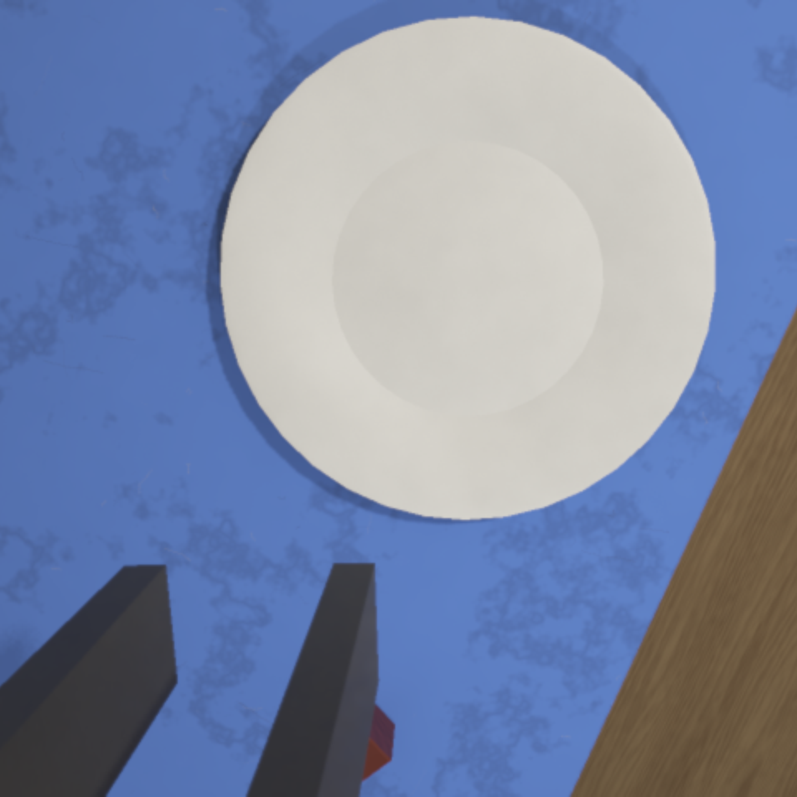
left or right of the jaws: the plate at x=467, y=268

right

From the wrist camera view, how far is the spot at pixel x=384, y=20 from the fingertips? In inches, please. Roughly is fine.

~11 inches

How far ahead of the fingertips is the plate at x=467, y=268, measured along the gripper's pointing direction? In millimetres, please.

~236 millimetres

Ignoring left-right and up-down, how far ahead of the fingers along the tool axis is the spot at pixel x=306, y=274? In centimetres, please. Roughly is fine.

~23 centimetres

